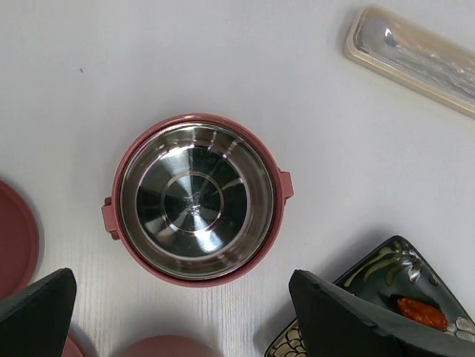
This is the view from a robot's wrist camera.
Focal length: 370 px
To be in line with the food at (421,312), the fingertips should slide 23.5 cm right.
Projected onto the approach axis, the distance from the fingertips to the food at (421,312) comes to 10.0 cm.
